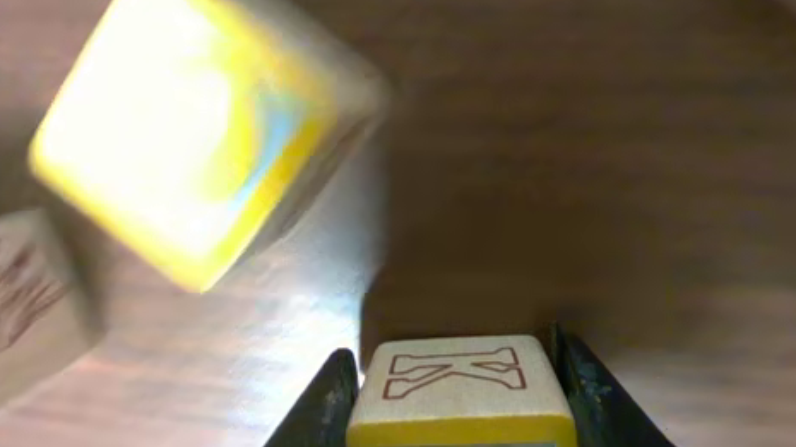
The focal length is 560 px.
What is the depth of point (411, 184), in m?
0.094
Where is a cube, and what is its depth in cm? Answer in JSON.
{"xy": [459, 427], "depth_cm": 6.8}
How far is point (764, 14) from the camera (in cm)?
8.3
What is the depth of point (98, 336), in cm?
10.7
